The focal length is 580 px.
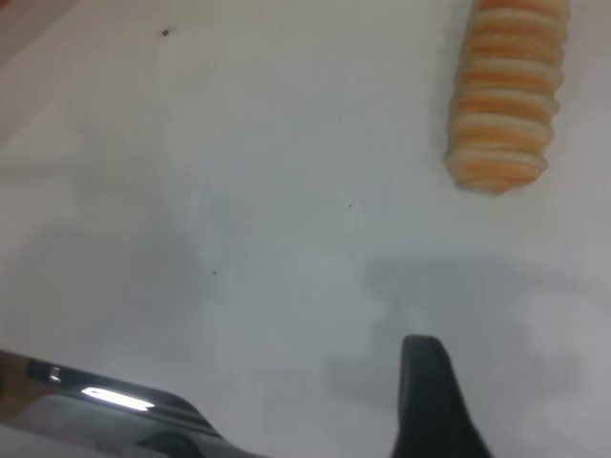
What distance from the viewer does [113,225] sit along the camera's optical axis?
40.3 centimetres

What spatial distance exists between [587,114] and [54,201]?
1.193 feet

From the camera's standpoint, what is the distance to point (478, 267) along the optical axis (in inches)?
15.03

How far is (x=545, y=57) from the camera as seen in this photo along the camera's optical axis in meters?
0.350

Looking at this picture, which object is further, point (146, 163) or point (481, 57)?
point (146, 163)

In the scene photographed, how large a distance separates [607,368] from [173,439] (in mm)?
283

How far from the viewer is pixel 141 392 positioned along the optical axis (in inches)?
15.44

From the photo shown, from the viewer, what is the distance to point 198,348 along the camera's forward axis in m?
0.392

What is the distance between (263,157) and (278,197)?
29 millimetres

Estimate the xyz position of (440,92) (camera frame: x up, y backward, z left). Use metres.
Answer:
(0.095, -0.392, -0.094)

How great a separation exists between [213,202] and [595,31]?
279 millimetres

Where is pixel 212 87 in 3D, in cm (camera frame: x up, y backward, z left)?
(10.2, -40.5, 6.1)

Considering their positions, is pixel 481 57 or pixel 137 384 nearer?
pixel 481 57

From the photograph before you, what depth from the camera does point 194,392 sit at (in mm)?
390

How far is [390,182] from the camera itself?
390mm

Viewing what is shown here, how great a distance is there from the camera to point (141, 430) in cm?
38.8

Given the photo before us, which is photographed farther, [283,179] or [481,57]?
[283,179]

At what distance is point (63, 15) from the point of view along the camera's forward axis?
0.417 m

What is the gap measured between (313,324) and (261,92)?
16.4 centimetres

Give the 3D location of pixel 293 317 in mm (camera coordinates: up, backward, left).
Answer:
(-56, -389, 5)

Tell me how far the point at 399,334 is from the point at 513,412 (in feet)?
0.281
